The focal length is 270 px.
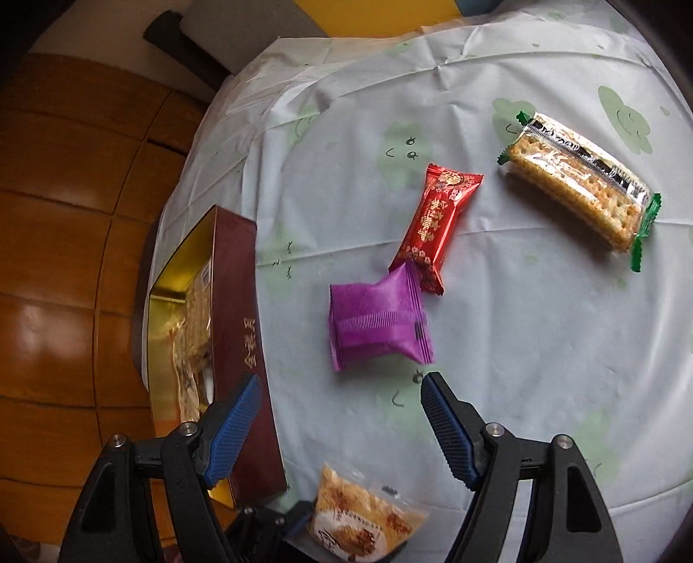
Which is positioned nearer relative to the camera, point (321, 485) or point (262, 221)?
point (321, 485)

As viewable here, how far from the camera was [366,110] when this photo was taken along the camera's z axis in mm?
192

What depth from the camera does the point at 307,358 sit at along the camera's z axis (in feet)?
0.634

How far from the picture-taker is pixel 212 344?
178mm

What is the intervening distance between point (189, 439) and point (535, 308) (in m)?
0.162

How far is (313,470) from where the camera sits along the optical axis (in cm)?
17.5

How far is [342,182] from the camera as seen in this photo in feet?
0.650

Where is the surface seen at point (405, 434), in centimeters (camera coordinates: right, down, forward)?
(3.9, 7.9, 14.3)

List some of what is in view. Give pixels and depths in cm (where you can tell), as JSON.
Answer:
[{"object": "clear cracker pack", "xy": [576, 182]}, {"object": "maroon box", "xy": [236, 303], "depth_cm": 20.7}, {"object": "red packet", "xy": [438, 225], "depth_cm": 13.4}, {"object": "purple packet", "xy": [377, 325], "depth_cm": 13.6}]

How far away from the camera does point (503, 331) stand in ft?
0.398

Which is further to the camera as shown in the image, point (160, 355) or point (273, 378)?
point (160, 355)

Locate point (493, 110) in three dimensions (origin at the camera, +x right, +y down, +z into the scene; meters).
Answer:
(0.108, -0.137, 0.128)

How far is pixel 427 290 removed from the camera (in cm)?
14.8

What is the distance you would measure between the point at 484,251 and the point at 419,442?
11.6cm

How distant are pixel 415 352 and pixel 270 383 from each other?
13.5 cm

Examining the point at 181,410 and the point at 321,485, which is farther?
the point at 181,410

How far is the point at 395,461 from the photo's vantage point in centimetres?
14.2

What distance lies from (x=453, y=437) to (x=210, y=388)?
0.247 metres
